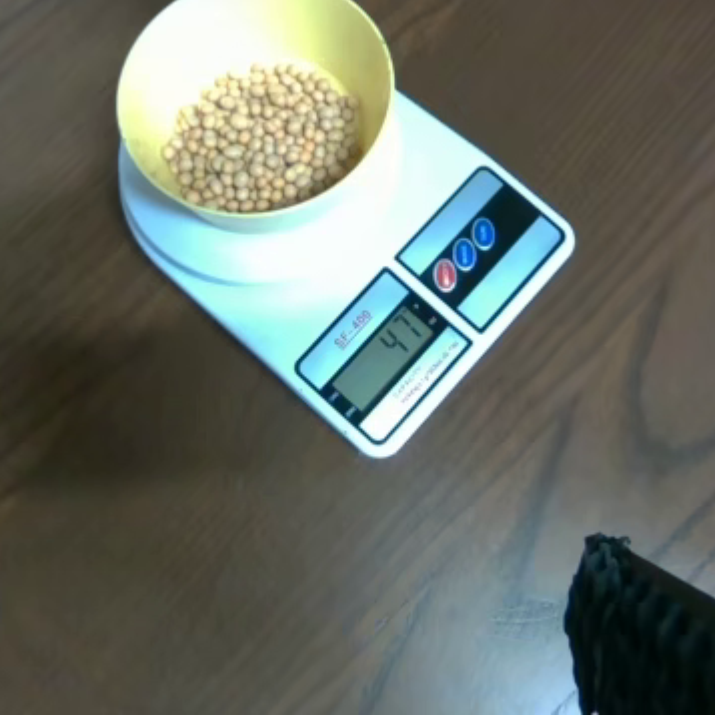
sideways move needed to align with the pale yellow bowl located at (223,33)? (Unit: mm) That's 29 millimeters left.
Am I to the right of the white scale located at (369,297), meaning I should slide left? No
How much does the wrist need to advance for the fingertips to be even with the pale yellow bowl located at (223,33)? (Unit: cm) About 27.4 centimeters, forward only.
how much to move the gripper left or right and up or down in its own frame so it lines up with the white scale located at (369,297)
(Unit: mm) It's 42 millimeters right and 41 millimeters down.
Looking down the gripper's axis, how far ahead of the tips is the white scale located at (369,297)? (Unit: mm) Looks like 223 millimeters.
